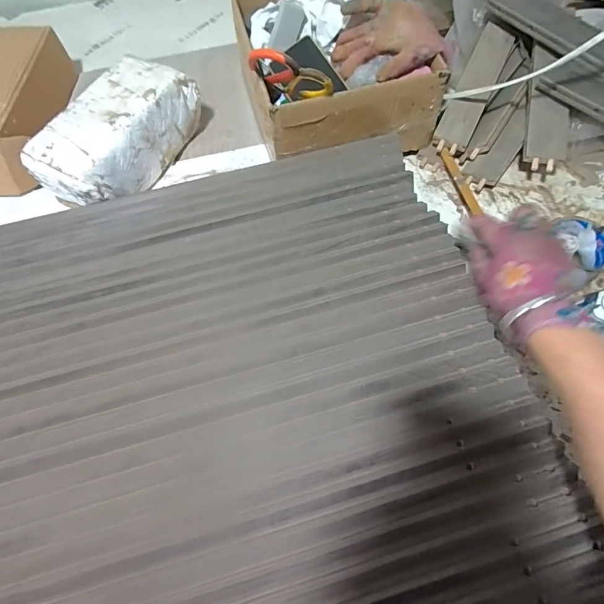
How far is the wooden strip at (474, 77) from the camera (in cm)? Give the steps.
Endpoints: (503, 29), (448, 143)
Actual size ≈ 19.9 cm
Apparent size = √((503 − 448)² + (143 − 29)²) = 127 px
Focal length ≈ 360 px
Depth = focal length × actual size / apparent size = 360 × 19.9 / 127 = 56.4 cm
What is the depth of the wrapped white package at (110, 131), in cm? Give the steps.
Endpoints: (55, 197), (185, 74)
Actual size ≈ 25.8 cm
Apparent size = √((185 − 55)² + (197 − 74)²) = 179 px
Depth = focal length × actual size / apparent size = 360 × 25.8 / 179 = 51.9 cm
